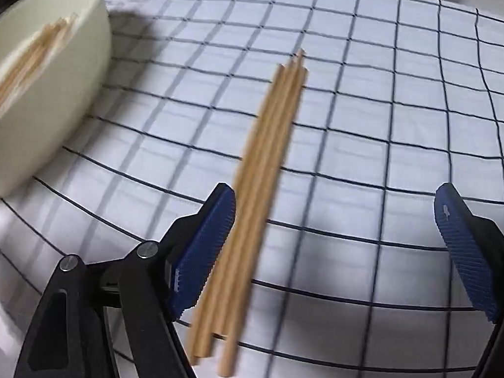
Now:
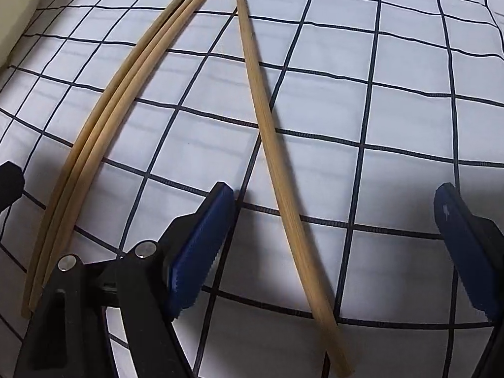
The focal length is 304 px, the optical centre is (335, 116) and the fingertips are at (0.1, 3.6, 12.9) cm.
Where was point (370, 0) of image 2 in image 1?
[434, 80]
